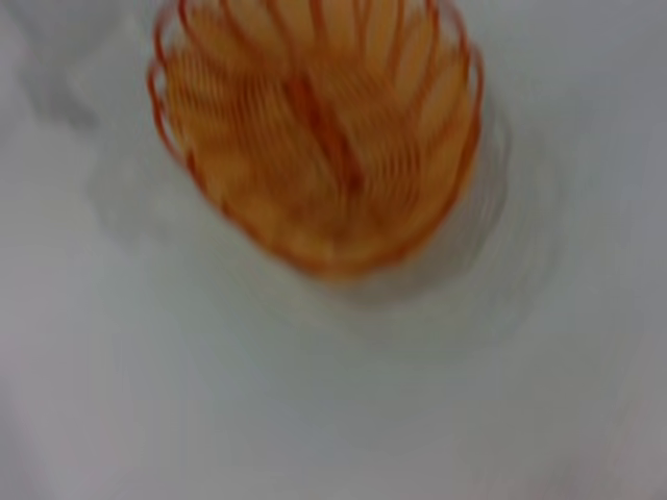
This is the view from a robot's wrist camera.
So how far away from us is the surface at (213, 354) in this picture? Roughly is fine. Tell me briefly.
Answer:
The depth of the surface at (213, 354) is 29 cm.
what's the real distance the surface at (625, 51) to the surface at (190, 388)
Roughly is fine. Tell me briefly.
Answer:
The estimated distance from the surface at (190, 388) to the surface at (625, 51) is 27 cm.
What's the depth of the surface at (589, 117) in this frame? Roughly is fine. Tell me briefly.
Answer:
In this image, the depth of the surface at (589, 117) is roughly 31 cm.
What distance is the surface at (493, 38) from the camera at? Roughly is fine. Tell me briefly.
Answer:
Along the camera's viewing axis, the surface at (493, 38) is 34 cm out.
Checking: how far is the surface at (636, 409) from the surface at (213, 354)? Roughly is fine. Tell me briefly.
Answer:
A string stretched from the surface at (636, 409) to the surface at (213, 354) would measure 18 cm.
What is the depth value of the surface at (443, 325)? Roughly is fine. Tell me briefly.
Answer:
The surface at (443, 325) appears at a camera distance of 28 cm.
Let me know whether the surface at (190, 388) is farther from the camera than 20 cm. Yes or no?
Answer:
yes
